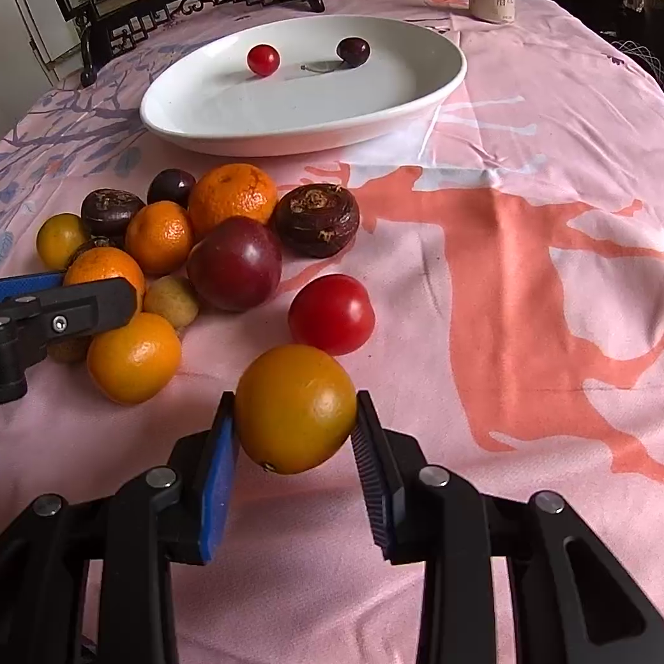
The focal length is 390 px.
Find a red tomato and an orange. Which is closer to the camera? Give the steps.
Red tomato: pixel (330, 311), depth ≈ 13.9 cm
Orange: pixel (295, 407), depth ≈ 9.9 cm
Depths: 9.9 < 13.9
Answer: orange
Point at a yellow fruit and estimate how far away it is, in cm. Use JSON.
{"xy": [60, 233], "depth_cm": 19.4}
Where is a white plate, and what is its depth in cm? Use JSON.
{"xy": [206, 104], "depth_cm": 29.4}
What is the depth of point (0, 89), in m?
0.94
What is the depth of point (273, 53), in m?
0.29
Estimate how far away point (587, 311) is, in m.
0.14
